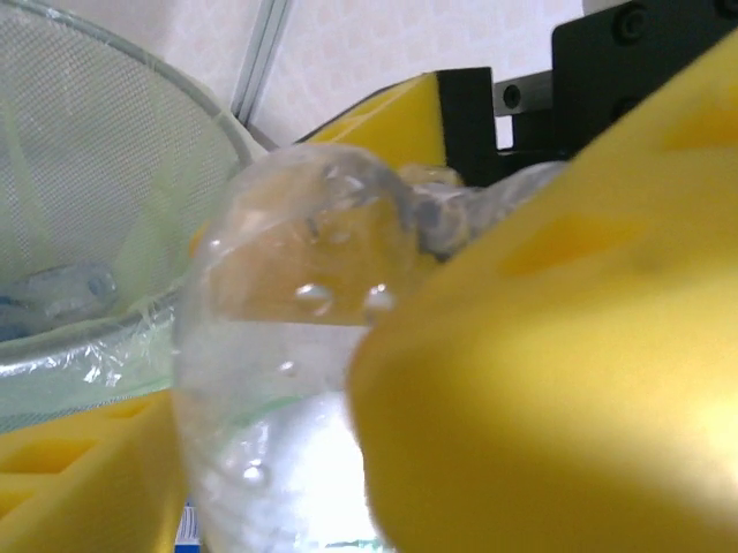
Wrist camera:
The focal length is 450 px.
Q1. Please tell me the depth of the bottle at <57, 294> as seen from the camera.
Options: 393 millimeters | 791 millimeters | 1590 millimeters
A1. 393 millimeters

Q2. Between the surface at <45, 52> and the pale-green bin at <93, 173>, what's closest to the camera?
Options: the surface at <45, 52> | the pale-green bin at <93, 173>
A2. the surface at <45, 52>

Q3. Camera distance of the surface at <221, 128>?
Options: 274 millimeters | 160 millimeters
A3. 274 millimeters

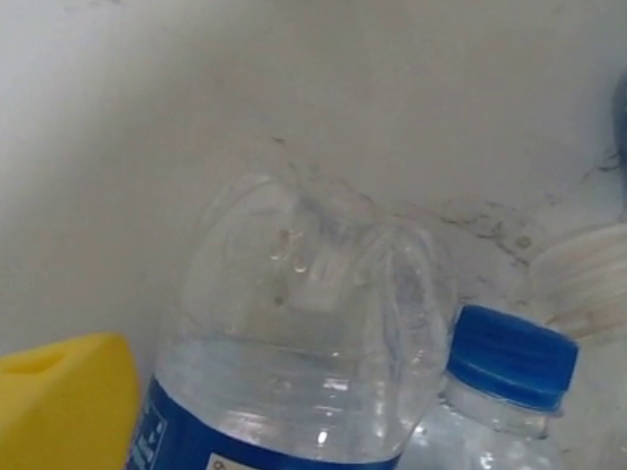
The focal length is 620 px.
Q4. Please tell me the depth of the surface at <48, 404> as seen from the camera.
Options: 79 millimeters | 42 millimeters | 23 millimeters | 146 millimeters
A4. 79 millimeters

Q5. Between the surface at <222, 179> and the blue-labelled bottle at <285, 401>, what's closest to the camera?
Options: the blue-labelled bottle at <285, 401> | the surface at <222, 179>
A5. the blue-labelled bottle at <285, 401>

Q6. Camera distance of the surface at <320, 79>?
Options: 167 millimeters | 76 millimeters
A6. 167 millimeters

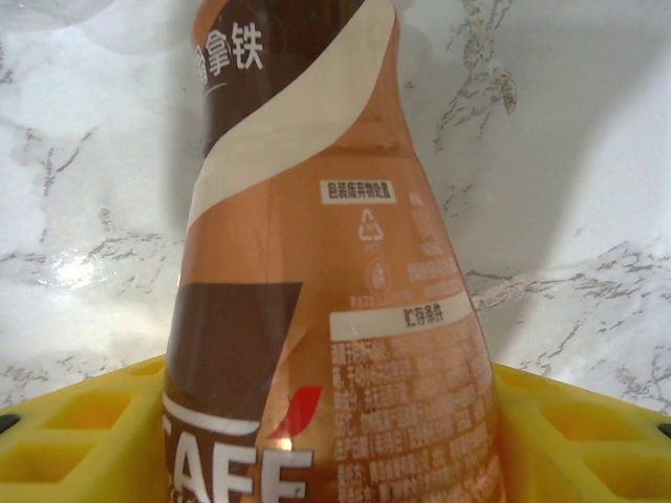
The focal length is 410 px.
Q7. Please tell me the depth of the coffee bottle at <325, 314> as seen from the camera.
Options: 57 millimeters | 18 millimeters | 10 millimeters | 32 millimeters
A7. 57 millimeters

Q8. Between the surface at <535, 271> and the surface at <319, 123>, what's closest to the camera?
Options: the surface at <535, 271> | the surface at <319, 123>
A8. the surface at <319, 123>

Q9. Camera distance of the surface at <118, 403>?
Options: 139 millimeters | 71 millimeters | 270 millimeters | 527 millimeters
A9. 71 millimeters

